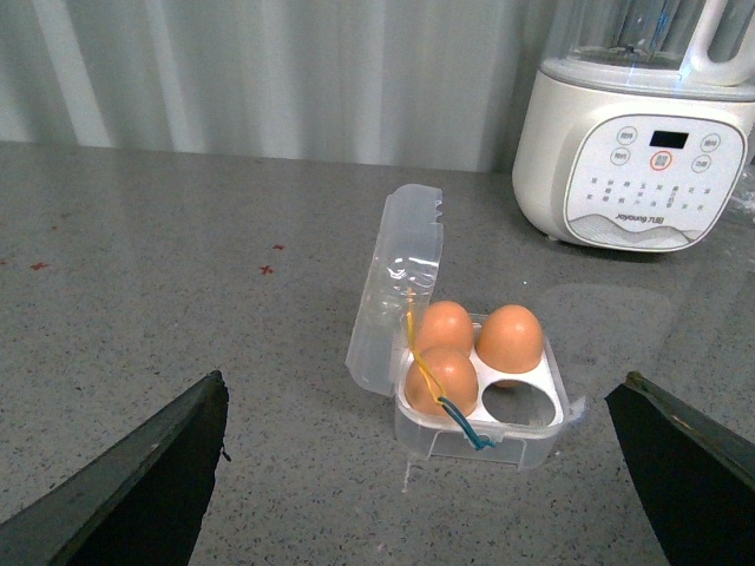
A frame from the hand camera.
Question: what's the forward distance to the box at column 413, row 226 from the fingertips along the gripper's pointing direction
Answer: 14.3 cm

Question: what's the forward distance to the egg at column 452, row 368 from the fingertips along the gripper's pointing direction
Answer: 12.7 cm

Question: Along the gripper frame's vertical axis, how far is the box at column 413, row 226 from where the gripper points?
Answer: down: 2.1 cm

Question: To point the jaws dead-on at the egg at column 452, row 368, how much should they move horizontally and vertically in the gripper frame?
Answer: right: 3.3 cm; down: 9.8 cm

